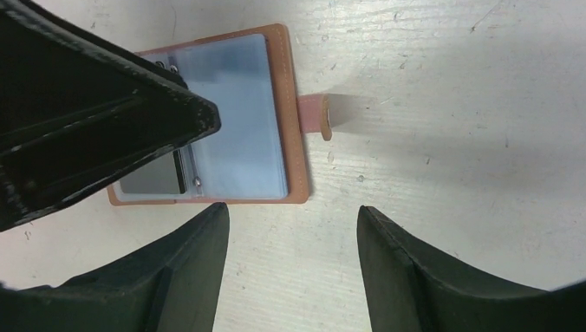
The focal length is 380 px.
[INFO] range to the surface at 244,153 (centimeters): 23.3
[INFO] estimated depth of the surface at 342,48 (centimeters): 20.2
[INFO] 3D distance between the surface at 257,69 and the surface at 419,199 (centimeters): 11.8
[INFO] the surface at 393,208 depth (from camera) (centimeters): 21.7
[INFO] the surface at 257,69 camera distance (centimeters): 21.6
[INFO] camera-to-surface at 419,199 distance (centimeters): 21.0
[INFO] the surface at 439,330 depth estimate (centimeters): 6.4
